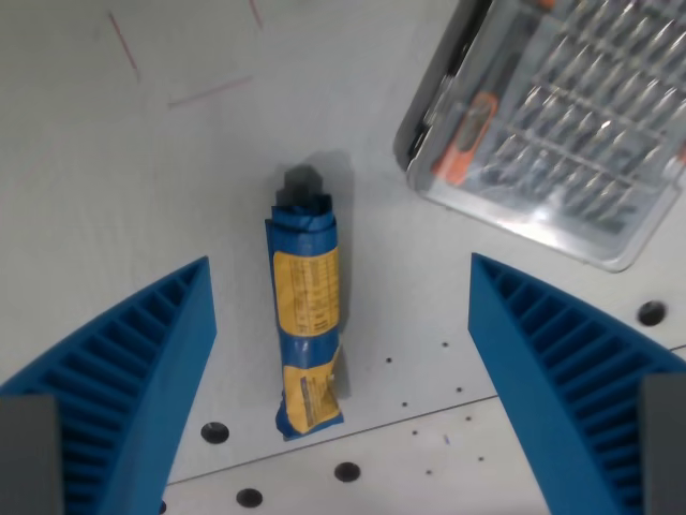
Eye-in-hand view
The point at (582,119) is 16 millimetres above the tabletop.
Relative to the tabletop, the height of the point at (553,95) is 16 millimetres.
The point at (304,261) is 33 millimetres above the tabletop.
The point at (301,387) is 31 millimetres above the tabletop.
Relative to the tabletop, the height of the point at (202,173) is 0 millimetres.
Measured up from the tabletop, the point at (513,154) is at 17 millimetres.
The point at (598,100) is 15 millimetres above the tabletop.
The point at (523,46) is 16 millimetres above the tabletop.
